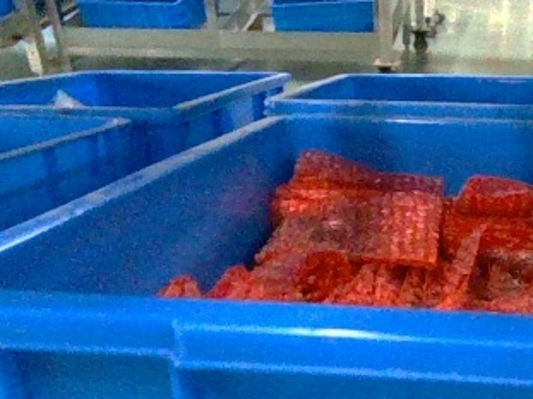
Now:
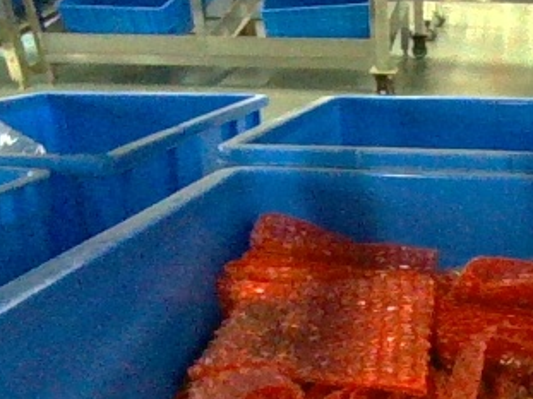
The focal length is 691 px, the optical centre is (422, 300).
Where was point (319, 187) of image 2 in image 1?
[347, 131]
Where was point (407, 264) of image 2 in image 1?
[419, 188]
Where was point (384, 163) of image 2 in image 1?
[400, 112]
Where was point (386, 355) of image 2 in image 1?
[406, 241]
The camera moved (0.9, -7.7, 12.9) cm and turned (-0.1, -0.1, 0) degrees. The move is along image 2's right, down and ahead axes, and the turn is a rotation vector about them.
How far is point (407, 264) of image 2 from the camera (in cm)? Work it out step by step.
In image 1: (419, 188)
Lens distortion: small
Corrected for the turn = (419, 188) rotated by (0.1, 0.1, 0) degrees = (420, 187)
Parallax in y = 187 - 264 = -77 px
Pixels from centre = 187 - 300 = -113 px
Depth = (focal length × move down - pixels from centre × move ahead) / parallax = (691 × (-7.7) - (-113) × 12.9) / (-77) = (-5320.7 - (-1457.7)) / (-77) = -3863 / (-77) = 50.2 cm
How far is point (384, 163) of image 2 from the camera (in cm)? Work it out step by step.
In image 1: (400, 112)
Lens distortion: small
Corrected for the turn = (400, 112) rotated by (0.1, 0.1, 0) degrees = (401, 111)
Parallax in y = 111 - 163 = -52 px
Pixels from centre = 111 - 300 = -189 px
Depth = (focal length × move down - pixels from centre × move ahead) / parallax = (691 × (-7.7) - (-189) × 12.9) / (-52) = (-5320.7 - (-2438.1)) / (-52) = -2882.6 / (-52) = 55.4 cm
